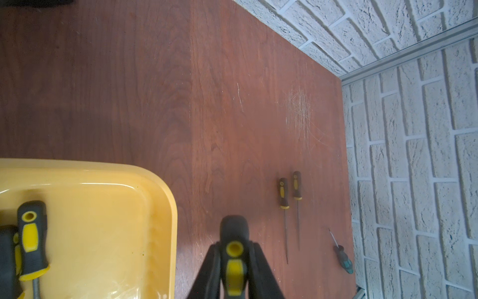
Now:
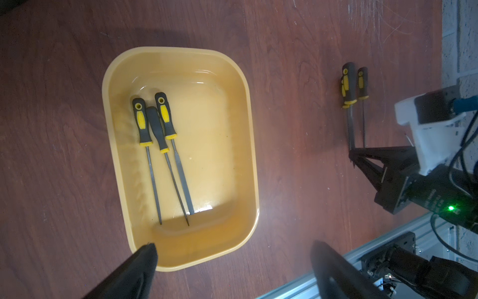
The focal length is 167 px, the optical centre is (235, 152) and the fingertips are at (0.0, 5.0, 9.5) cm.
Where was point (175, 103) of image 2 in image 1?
[65, 212]
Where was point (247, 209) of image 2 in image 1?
out of view
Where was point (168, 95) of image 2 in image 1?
[52, 201]
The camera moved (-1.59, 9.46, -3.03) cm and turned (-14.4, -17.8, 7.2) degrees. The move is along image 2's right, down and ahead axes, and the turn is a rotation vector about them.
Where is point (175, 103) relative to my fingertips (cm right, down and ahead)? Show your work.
Same point in image 1: (65, 212)
Lens distortion: small, but non-square pixels can throw off triangulation
Depth by eye ≈ 25.4 cm
Right of the camera ≈ -9.2 cm
Down from the camera ≈ -6.9 cm
From the fingertips = (right, down, depth) − fingertips = (-9.2, -6.9, 25.4) − (0.0, 5.0, 9.5) = (-9.2, -11.9, 15.9) cm
Would closing now pinch that exact spot? no
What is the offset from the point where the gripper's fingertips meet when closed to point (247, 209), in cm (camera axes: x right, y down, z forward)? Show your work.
Same point in image 1: out of view, so can't triangulate
Depth by eye ≈ 25.9 cm
Right of the camera ≈ 1.8 cm
Down from the camera ≈ 8.2 cm
From the fingertips = (right, down, depth) − fingertips = (1.8, 8.2, 25.9) − (0.0, 5.0, 9.5) = (1.8, 3.2, 16.4) cm
Would closing now pinch that exact spot? no
